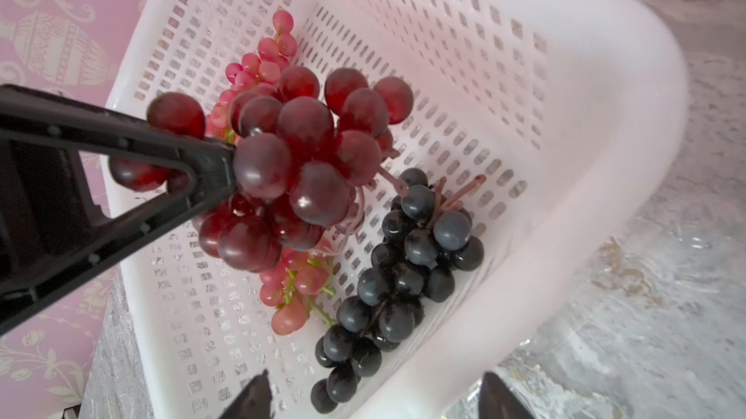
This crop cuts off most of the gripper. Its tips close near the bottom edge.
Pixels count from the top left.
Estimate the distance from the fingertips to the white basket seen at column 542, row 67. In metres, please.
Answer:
Around 0.119 m.
